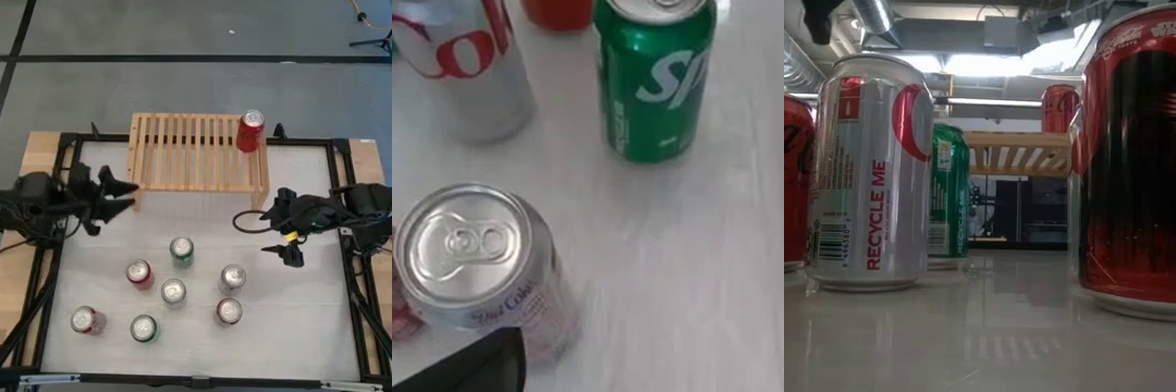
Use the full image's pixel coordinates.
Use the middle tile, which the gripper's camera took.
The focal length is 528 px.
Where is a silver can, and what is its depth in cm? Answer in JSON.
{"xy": [482, 269], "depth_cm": 20.3}
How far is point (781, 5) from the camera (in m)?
0.420
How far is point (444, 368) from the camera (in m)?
0.084
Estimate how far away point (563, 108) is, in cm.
37.8
